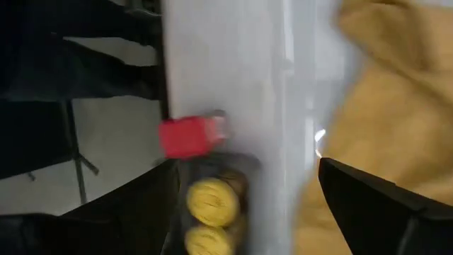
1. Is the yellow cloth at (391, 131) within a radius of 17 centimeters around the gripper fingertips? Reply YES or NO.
NO.
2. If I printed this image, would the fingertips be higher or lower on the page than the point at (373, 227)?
Higher.
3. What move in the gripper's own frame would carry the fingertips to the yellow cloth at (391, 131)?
17.3 centimeters to the right / 4.0 centimeters down / 14.9 centimeters forward.
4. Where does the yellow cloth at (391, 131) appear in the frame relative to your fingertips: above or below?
Above.
